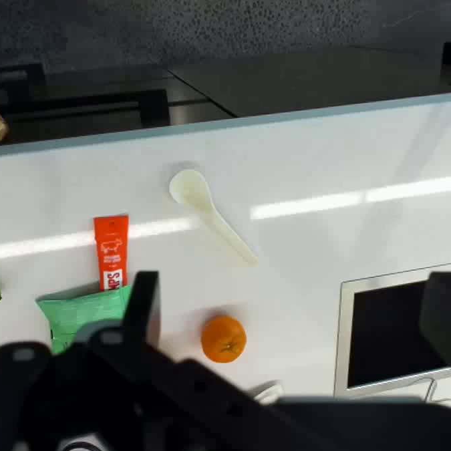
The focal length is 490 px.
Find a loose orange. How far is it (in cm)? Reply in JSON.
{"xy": [224, 339], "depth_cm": 55.8}
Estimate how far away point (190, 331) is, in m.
0.571
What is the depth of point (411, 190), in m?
0.556
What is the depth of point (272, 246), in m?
0.548
